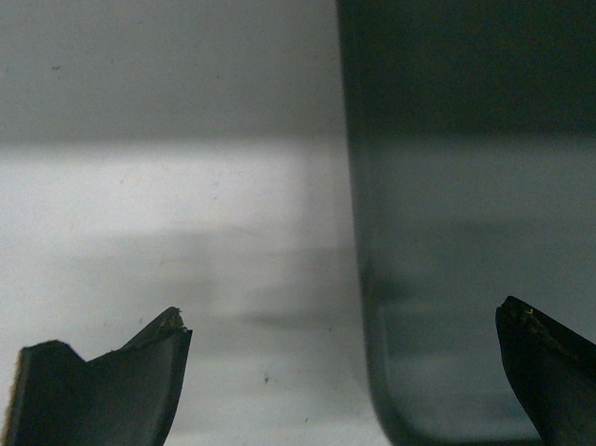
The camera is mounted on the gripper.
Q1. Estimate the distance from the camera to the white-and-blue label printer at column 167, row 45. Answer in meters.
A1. no white-and-blue label printer in this image

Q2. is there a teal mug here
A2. no

